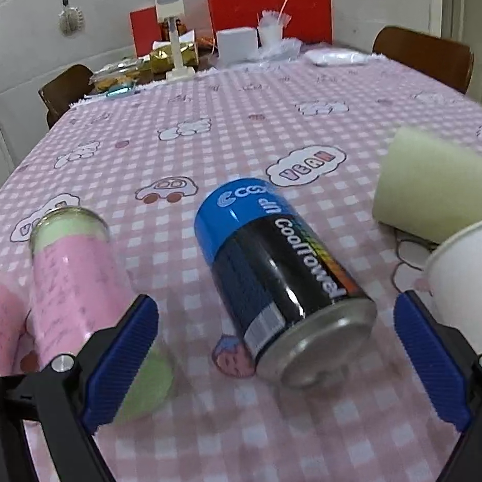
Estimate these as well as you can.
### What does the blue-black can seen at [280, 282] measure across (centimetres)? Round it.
6

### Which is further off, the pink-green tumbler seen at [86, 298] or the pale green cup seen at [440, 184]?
pale green cup

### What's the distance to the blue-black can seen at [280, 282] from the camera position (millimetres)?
132

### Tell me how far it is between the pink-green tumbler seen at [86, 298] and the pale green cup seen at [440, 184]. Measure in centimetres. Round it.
21

